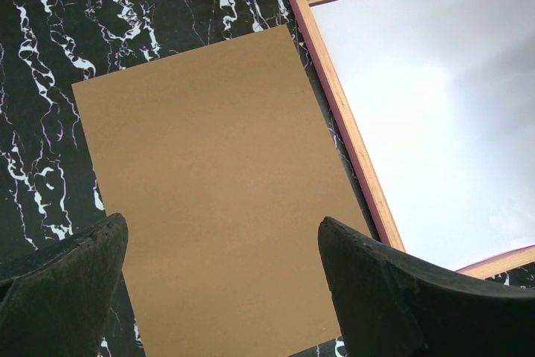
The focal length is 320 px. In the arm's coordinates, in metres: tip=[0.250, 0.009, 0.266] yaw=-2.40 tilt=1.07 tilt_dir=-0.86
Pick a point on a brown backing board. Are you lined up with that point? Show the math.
Brown backing board: at (518, 258)
Where the gripper would land if lowered straight down: (213, 235)
Gap right in the image ≈ 0.380 m
Gap up in the image ≈ -0.029 m
Image right, in the arm's axes = (cos(yaw), sin(yaw)) = (cos(-2.40), sin(-2.40)) = (-0.737, -0.675)
Image up, in the arm's axes = (-sin(yaw), cos(yaw)) = (0.675, -0.737)
Move = gap right × image right + gap up × image up = 0.380 × (-0.737, -0.675) + (-0.029) × (0.675, -0.737) = (-0.300, -0.235) m
New position = tip + move = (0.250, 0.009) + (-0.300, -0.235) = (-0.050, -0.226) m
Length of the move = √((-0.300)² + (-0.235)²) = 0.381 m
Lined up (within 0.02 m)? 0.381 ≥ 0.02, so no
